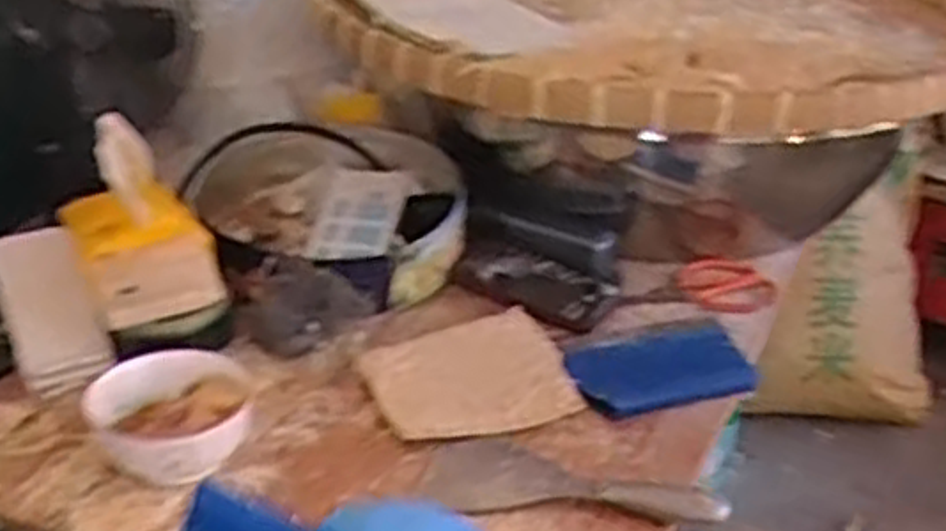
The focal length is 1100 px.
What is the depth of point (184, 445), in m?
0.792
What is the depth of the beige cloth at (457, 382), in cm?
93.3
